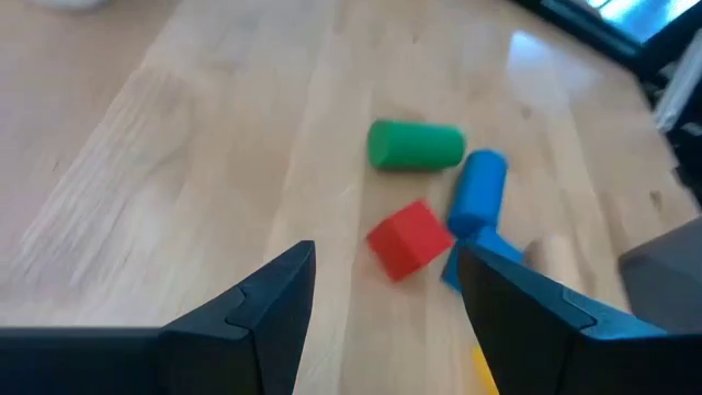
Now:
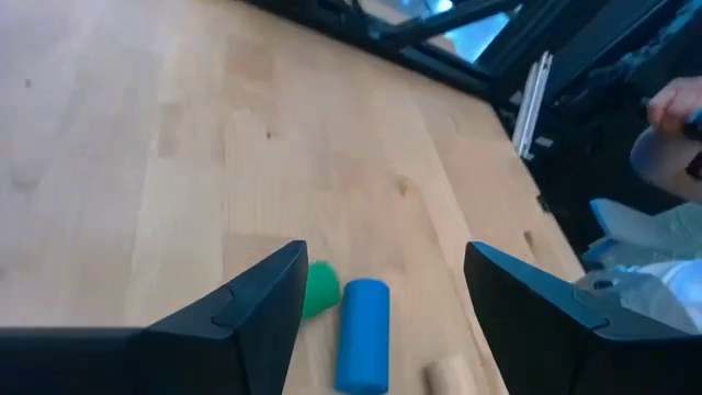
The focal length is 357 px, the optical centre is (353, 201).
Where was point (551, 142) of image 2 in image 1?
[700, 132]
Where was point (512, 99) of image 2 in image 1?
[662, 70]
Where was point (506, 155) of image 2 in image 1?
[643, 126]
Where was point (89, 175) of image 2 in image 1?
[286, 27]
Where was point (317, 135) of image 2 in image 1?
[454, 51]
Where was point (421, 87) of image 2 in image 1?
[559, 41]
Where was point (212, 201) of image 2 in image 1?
[366, 70]
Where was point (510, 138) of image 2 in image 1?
[652, 109]
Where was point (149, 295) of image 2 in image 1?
[318, 113]
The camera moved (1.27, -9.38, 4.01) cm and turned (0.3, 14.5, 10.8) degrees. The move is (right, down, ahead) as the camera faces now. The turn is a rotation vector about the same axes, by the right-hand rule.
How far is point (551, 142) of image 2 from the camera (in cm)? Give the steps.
Match in image 1: (700, 132)
Lens distortion: small
Corrected for the turn = (700, 132) rotated by (-0.3, -14.5, -10.8) degrees = (542, 100)
Parallax in y = 100 − 142 = -42 px
Pixels from centre = 100 − 201 = -101 px
Depth = (focal length × move down − pixels from centre × move ahead) ÷ parallax = (357 × (-9.38) − (-101) × 4.01) ÷ (-42) = (-3348.66 − (-405.01)) ÷ (-42) = -2943.65 ÷ (-42) = 70.1 cm
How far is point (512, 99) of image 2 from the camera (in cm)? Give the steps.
Match in image 1: (662, 70)
Lens distortion: small
Corrected for the turn = (662, 70) rotated by (-0.3, -14.5, -10.8) degrees = (506, 52)
Parallax in y = 52 − 99 = -47 px
Pixels from centre = 52 − 201 = -149 px
Depth = (focal length × move down − pixels from centre × move ahead) ÷ parallax = (357 × (-9.38) − (-149) × 4.01) ÷ (-47) = (-3348.66 − (-597.49)) ÷ (-47) = -2751.17 ÷ (-47) = 58.5 cm
